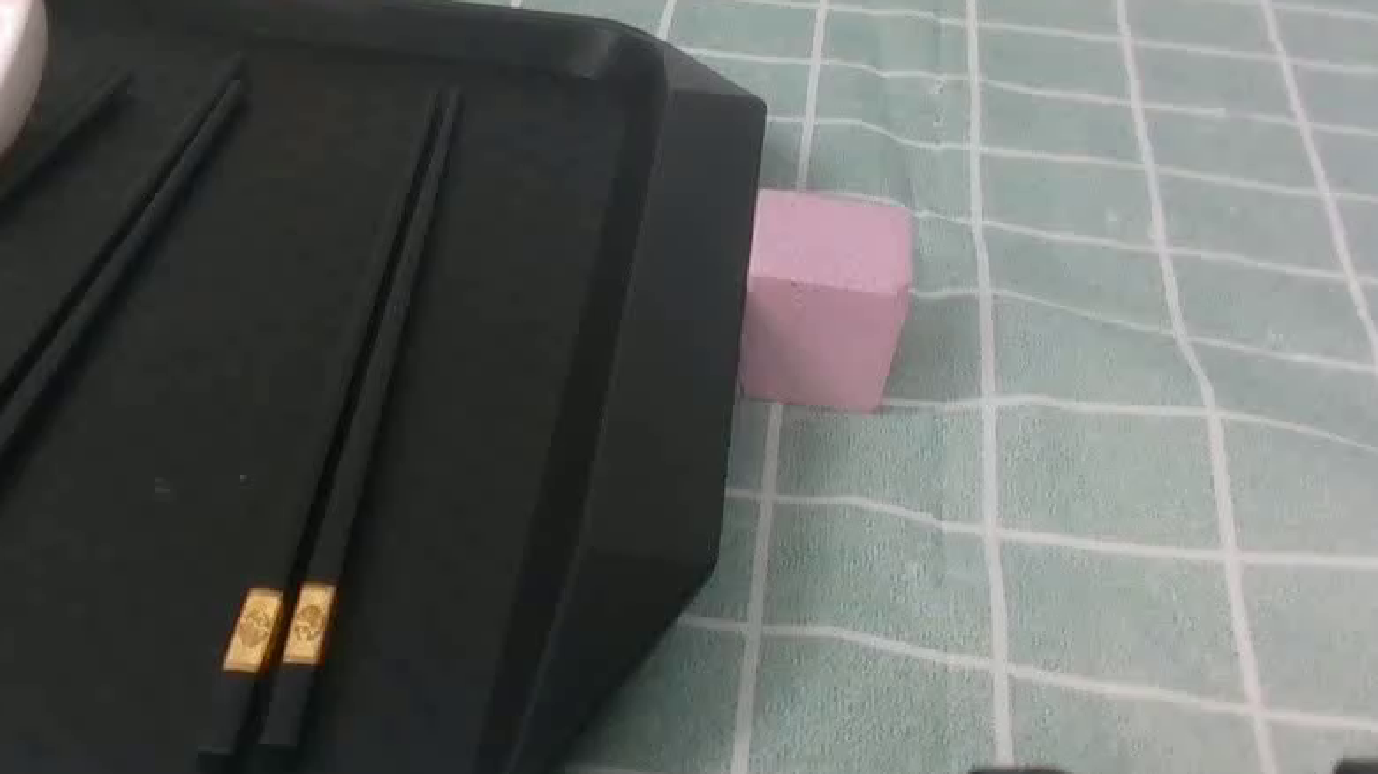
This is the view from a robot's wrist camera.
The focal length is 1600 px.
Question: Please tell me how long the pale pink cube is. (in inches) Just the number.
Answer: 1.9

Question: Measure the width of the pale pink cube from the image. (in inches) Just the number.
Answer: 1.3

